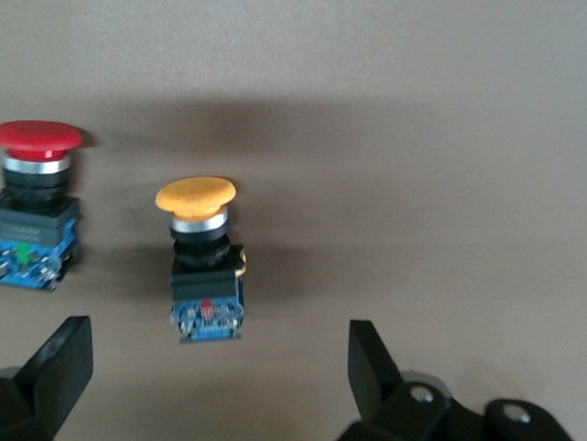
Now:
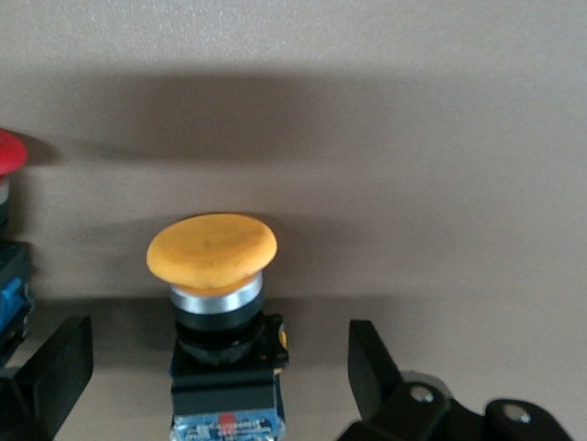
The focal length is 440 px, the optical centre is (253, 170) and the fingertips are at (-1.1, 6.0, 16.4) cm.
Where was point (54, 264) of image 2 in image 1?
[94, 212]
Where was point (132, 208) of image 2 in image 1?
[145, 174]
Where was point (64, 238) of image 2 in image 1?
[100, 194]
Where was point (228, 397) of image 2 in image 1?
[207, 289]
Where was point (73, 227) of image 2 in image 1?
[106, 187]
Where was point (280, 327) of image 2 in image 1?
[241, 250]
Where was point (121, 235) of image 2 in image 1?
[138, 192]
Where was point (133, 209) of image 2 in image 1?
[146, 174]
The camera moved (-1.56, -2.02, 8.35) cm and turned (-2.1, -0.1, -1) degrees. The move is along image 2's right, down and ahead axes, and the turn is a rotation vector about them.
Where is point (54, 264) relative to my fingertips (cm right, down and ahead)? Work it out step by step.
Match in image 1: (94, 212)
Lens distortion: small
Corrected for the turn = (94, 212) rotated by (2.1, 0.1, 1) degrees = (95, 193)
Shift in y = 193 − 264 = -71 px
Pixels from centre = 193 − 170 = 23 px
Depth = (focal length × move down − pixels from centre × move ahead) ÷ shift = (440 × (-2.02) − 23 × 8.35) ÷ (-71) = (-888.8 − 192.05) ÷ (-71) = -1080.85 ÷ (-71) = 15.2 cm
Right of the camera = (x − centre x) × depth ÷ focal length = (54 − 253) × 15.2 ÷ 440 = -6.9 cm
Down from the camera = (y − centre y) × depth ÷ focal length = (264 − 170) × 15.2 ÷ 440 = 3.2 cm
Offset = (right, down, depth) − fingertips = (-6.9, 3.2, 15.2) − (-1.1, 6.0, 16.4) = (-5.8, -2.8, -1.2) cm
Would closing now pinch that exact spot? no
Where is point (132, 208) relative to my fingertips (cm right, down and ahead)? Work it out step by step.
Match in image 1: (145, 174)
Lens distortion: small
Corrected for the turn = (145, 174) rotated by (2.1, 0.1, 1) degrees = (146, 156)
Shift in y = 156 − 208 = -52 px
Pixels from centre = 156 − 170 = -14 px
Depth = (focal length × move down − pixels from centre × move ahead) ÷ shift = (440 × (-2.02) − (-14) × 8.35) ÷ (-52) = (-888.8 − (-116.9)) ÷ (-52) = -771.9 ÷ (-52) = 14.8 cm
Right of the camera = (x − centre x) × depth ÷ focal length = (132 − 253) × 14.8 ÷ 440 = -4.1 cm
Down from the camera = (y − centre y) × depth ÷ focal length = (208 − 170) × 14.8 ÷ 440 = 1.3 cm
Offset = (right, down, depth) − fingertips = (-4.1, 1.3, 14.8) − (-1.1, 6.0, 16.4) = (-3.0, -4.7, -1.6) cm
Would closing now pinch that exact spot? no
